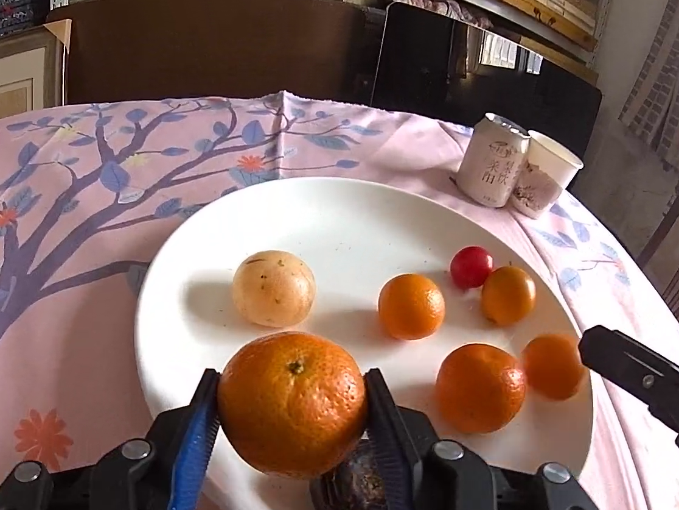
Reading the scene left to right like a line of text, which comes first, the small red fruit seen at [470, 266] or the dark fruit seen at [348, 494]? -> The dark fruit
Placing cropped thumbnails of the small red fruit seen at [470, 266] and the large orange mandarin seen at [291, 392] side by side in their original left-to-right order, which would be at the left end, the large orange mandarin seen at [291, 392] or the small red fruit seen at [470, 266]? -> The large orange mandarin
